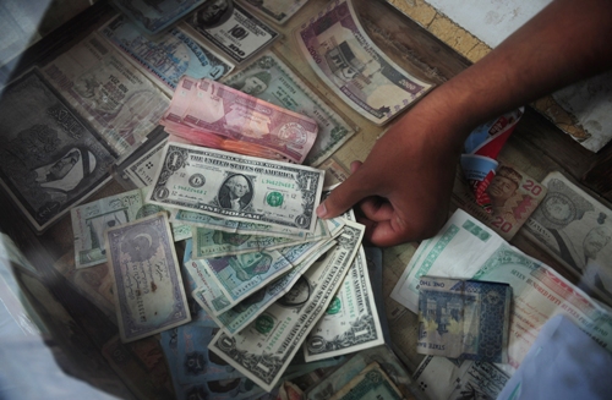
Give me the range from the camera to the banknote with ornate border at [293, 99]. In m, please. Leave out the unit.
0.594

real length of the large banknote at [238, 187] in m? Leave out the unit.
0.148

